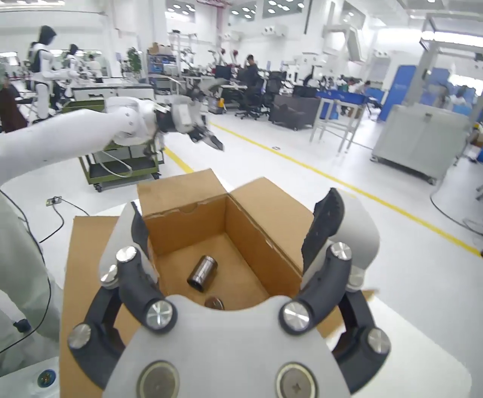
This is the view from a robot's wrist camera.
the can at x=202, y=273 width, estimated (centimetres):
5.5
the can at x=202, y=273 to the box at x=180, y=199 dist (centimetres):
18.8
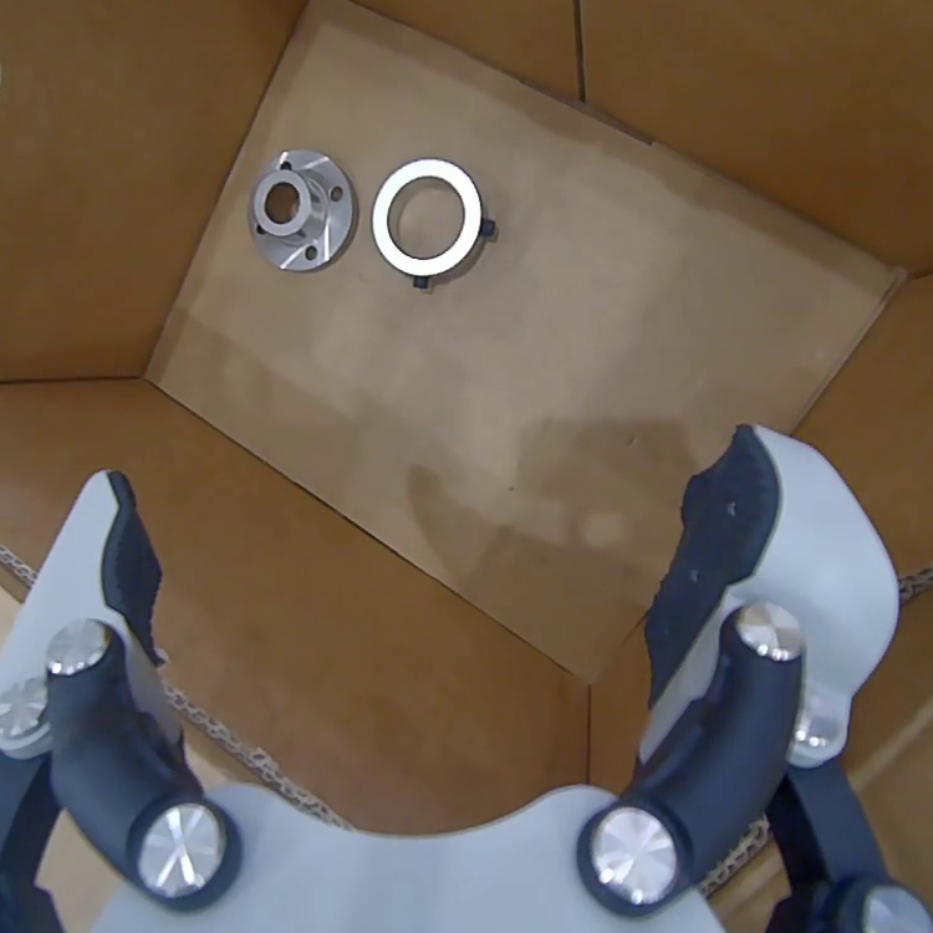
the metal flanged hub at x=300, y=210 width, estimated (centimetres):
4.9
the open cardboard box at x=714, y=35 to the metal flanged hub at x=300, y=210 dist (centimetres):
18.1
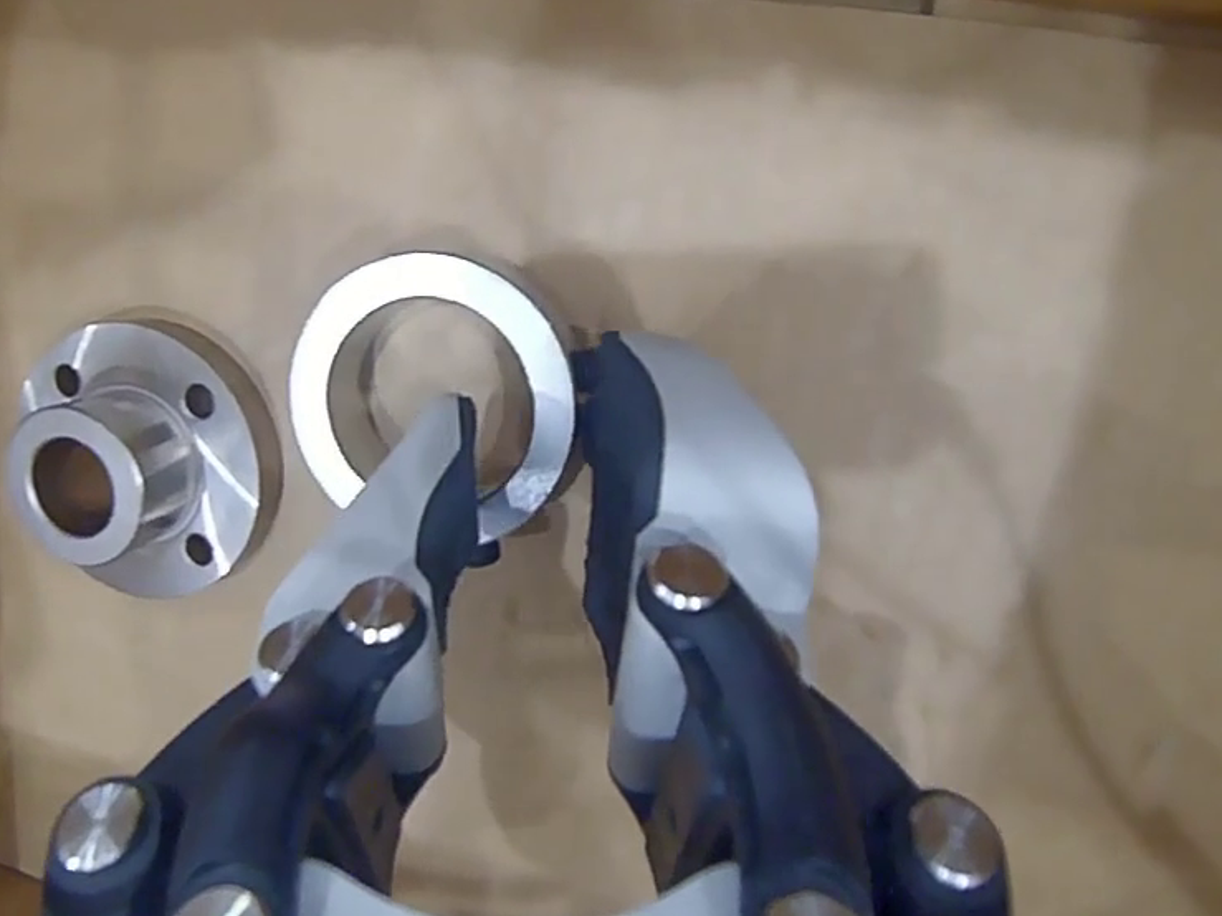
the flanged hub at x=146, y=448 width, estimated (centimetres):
5.6
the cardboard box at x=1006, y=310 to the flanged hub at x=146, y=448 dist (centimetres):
14.5
